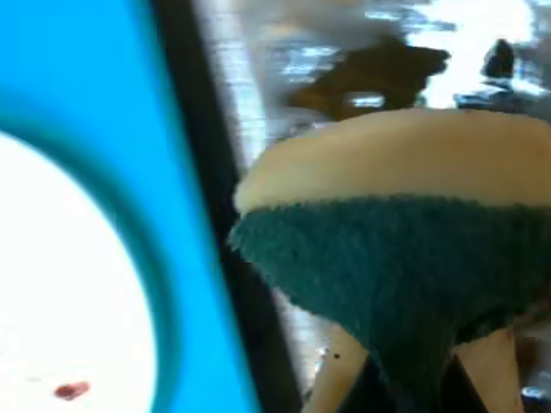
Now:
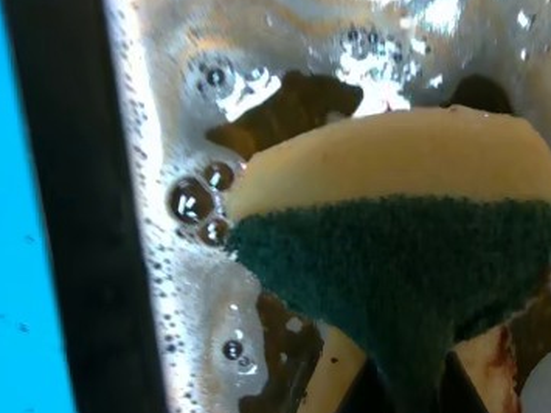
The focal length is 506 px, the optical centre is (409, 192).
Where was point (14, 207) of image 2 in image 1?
[165, 169]
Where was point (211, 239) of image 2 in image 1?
hidden
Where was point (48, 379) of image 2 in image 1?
[201, 291]
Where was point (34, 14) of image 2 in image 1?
[163, 28]
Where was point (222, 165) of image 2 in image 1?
[302, 121]
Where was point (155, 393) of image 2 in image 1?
[274, 296]
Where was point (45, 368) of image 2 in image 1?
[198, 284]
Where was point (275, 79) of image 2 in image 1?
[332, 51]
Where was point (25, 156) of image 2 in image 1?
[168, 131]
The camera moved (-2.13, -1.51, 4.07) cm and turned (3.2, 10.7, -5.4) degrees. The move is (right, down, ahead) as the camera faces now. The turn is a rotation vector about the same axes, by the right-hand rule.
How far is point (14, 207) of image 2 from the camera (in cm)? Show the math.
Same point in image 1: (165, 169)
Lens distortion: small
Without the rotation = (165, 169) rotated by (-3.2, -10.7, 5.4) degrees = (39, 166)
Shift in y = 166 - 207 = -41 px
Pixels from centre = 166 - 192 = -26 px
Depth = (focal length × move down - pixels from centre × move ahead) / shift = (506 × (-1.51) - (-26) × 4.07) / (-41) = (-764.06 - (-105.82)) / (-41) = -658.24 / (-41) = 16.1 cm
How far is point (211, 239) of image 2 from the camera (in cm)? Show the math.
Same point in image 1: hidden, so can't triangulate
Depth by eye ≈ 15.4 cm
